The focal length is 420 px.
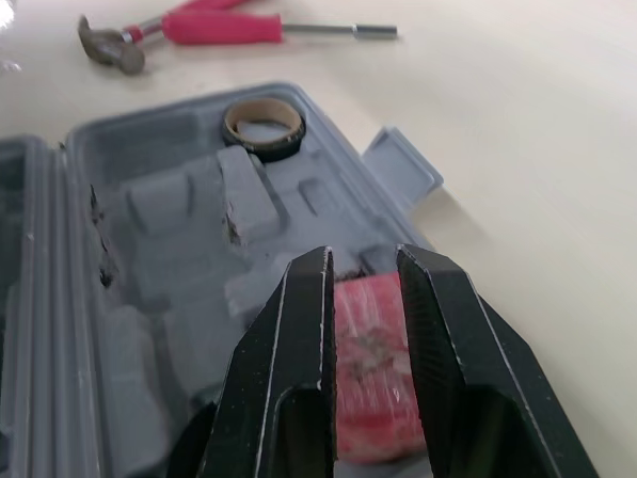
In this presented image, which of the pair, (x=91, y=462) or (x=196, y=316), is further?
(x=196, y=316)

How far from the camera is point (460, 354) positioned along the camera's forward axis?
0.200ft

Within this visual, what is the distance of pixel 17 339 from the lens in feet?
0.421

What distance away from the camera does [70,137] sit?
0.195 m

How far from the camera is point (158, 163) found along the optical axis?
0.205 metres

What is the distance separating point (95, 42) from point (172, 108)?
0.109 m

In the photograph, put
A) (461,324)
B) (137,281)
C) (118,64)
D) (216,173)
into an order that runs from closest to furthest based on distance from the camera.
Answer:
(461,324) < (137,281) < (216,173) < (118,64)

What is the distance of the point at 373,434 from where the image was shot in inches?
4.25

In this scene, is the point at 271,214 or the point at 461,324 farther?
the point at 271,214

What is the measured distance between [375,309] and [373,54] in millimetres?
238

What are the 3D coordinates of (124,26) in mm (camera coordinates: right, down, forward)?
(-153, -168, 331)

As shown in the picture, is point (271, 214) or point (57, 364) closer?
point (57, 364)

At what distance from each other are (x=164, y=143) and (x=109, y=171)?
0.102 feet

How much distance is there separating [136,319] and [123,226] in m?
0.057

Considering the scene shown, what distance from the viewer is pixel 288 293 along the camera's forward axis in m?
0.074

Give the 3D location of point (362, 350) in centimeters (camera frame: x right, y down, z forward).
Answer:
(1.3, 3.2, 12.2)

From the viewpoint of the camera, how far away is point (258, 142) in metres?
0.202

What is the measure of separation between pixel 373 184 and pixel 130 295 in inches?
4.24

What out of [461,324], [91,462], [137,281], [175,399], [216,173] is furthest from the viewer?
[216,173]

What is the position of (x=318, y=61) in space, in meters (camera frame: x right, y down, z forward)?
(0.000, -0.127, 0.299)

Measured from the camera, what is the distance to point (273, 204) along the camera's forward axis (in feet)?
0.596

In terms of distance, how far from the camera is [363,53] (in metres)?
0.309

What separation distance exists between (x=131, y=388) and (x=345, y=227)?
0.311ft
